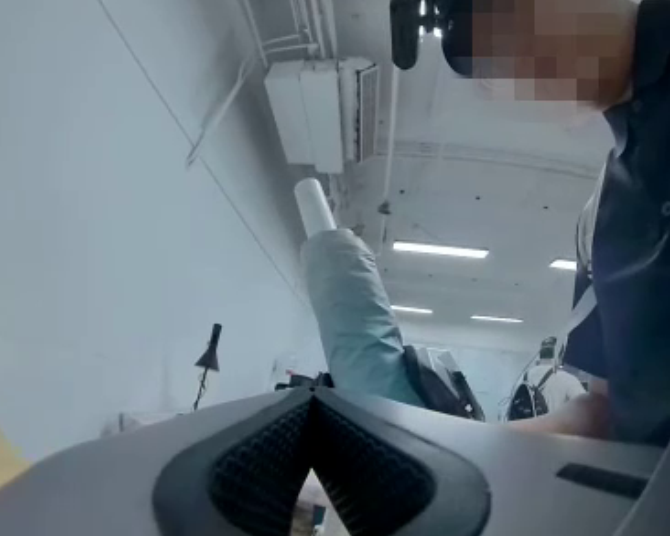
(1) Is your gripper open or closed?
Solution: Closed, with its tips together.
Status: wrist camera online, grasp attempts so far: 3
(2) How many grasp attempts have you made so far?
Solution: I have made 3 grasp attempts so far.
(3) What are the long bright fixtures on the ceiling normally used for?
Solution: They are normally used to light up the room.
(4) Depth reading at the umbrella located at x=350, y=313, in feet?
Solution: 0.7 feet.
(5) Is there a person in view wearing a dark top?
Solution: Yes, a person in a dark top is on the right side of the view.
